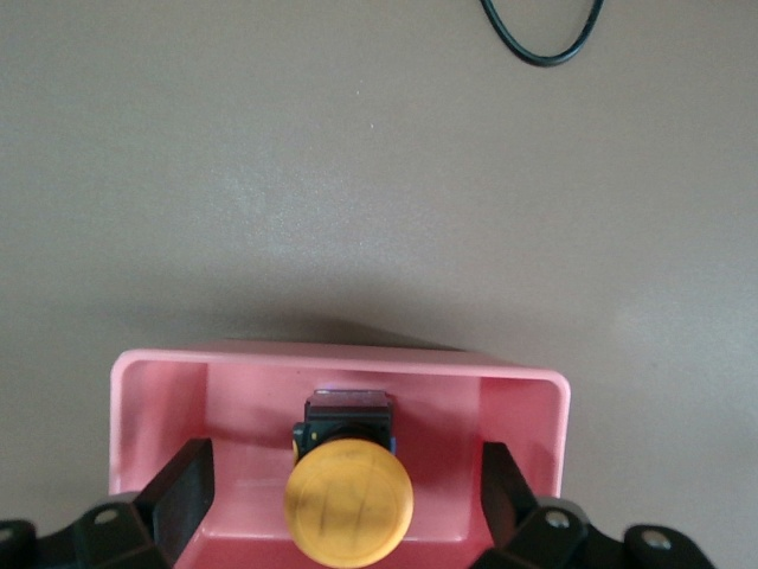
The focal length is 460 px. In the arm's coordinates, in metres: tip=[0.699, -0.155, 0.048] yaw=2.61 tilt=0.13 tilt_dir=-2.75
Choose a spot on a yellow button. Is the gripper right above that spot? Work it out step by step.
Yellow button: at (348, 494)
Spot straight below the gripper: (351, 453)
Error right in the picture ≈ -0.001 m
Error up in the picture ≈ 0.000 m
Picture right, in the arm's axes = (cos(yaw), sin(yaw)) = (cos(2.61), sin(2.61)) = (-0.862, 0.507)
Picture up, in the arm's axes = (-sin(yaw), cos(yaw)) = (-0.507, -0.862)
Move = error right · picture right + error up · picture up = -0.001 · (-0.862, 0.507) + 0.000 · (-0.507, -0.862) = (0.001, -0.001) m
Goal = tip + move = (0.699, -0.155) + (0.001, -0.001) = (0.700, -0.156) m
Length of the move = √(0.001² + (-0.001)²) = 0.001 m
Lined up (within 0.02 m)? 0.001 < 0.02, so yes
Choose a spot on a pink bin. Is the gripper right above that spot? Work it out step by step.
Pink bin: at (232, 391)
Spot straight below the gripper: (351, 453)
Error right in the picture ≈ -0.052 m
Error up in the picture ≈ 0.012 m
Picture right, in the arm's axes = (cos(yaw), sin(yaw)) = (cos(2.61), sin(2.61)) = (-0.862, 0.507)
Picture up, in the arm's axes = (-sin(yaw), cos(yaw)) = (-0.507, -0.862)
Move = error right · picture right + error up · picture up = -0.052 · (-0.862, 0.507) + 0.012 · (-0.507, -0.862) = (0.039, -0.037) m
Goal = tip + move = (0.699, -0.155) + (0.039, -0.037) = (0.738, -0.192) m
Length of the move = √(0.039² + (-0.037)²) = 0.054 m
Lined up (within 0.02 m)? 0.054 ≥ 0.02, so no
